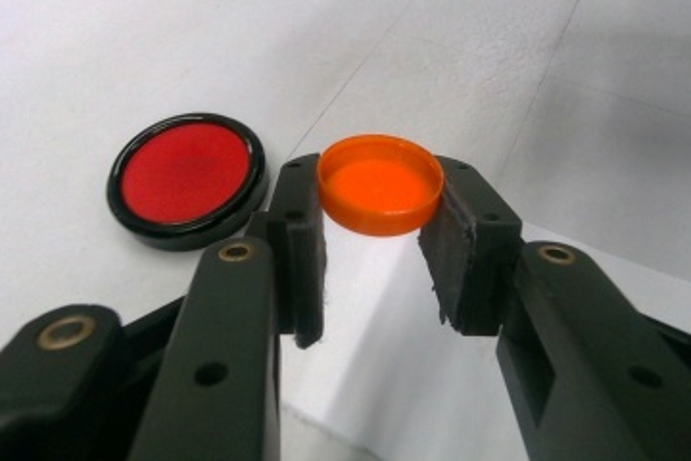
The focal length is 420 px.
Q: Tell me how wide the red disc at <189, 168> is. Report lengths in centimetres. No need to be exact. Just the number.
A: 5
